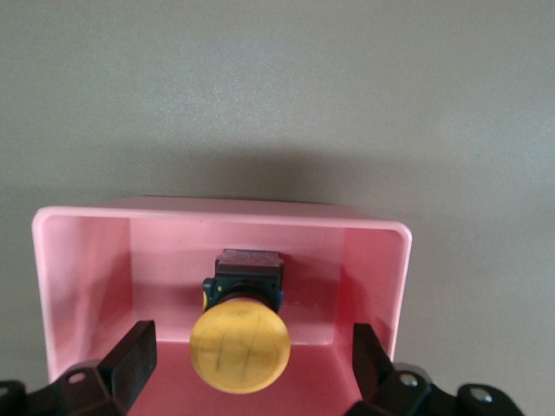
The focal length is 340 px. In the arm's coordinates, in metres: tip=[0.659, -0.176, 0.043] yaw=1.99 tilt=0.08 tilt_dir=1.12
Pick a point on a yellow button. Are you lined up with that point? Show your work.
Yellow button: pixel (240, 348)
Going straight down, the gripper lands at: (257, 331)
Gap right in the image: about -0.006 m
Gap up in the image: about 0.015 m (as if seen from straight overhead; perspective puts the point's pixel below the landing spot)
Image right, in the arm's axes = (cos(yaw), sin(yaw)) = (cos(1.99), sin(1.99)) = (-0.407, 0.913)
Image up, in the arm's axes = (-sin(yaw), cos(yaw)) = (-0.913, -0.407)
Move = gap right * image right + gap up * image up = -0.006 * (-0.407, 0.913) + 0.015 * (-0.913, -0.407) = (-0.011, -0.012) m
New position = tip + move = (0.659, -0.176) + (-0.011, -0.012) = (0.648, -0.188) m
Distance to move = sqrt((-0.011)^2 + (-0.012)^2) = 0.016 m
Lined up (within 0.02 m)? 0.016 < 0.02, so yes
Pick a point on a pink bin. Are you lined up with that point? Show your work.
Pink bin: pixel (217, 211)
Going straight down, the gripper lands at: (257, 331)
Gap right in the image: about -0.014 m
Gap up in the image: about 0.063 m
Image right, in the arm's axes = (cos(yaw), sin(yaw)) = (cos(1.99), sin(1.99)) = (-0.407, 0.913)
Image up, in the arm's axes = (-sin(yaw), cos(yaw)) = (-0.913, -0.407)
Move = gap right * image right + gap up * image up = -0.014 * (-0.407, 0.913) + 0.063 * (-0.913, -0.407) = (-0.052, -0.038) m
New position = tip + move = (0.659, -0.176) + (-0.052, -0.038) = (0.607, -0.214) m
Distance to move = sqrt((-0.052)^2 + (-0.038)^2) = 0.064 m
Lined up (within 0.02 m)? 0.064 >= 0.02, so no
